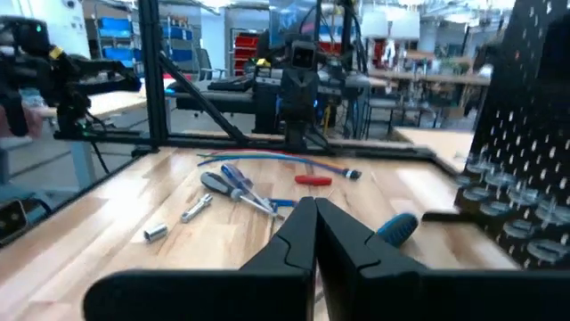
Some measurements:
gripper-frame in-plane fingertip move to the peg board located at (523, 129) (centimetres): 28 right / 3 down
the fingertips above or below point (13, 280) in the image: above
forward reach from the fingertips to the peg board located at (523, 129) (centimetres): 25
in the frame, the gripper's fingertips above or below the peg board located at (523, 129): below
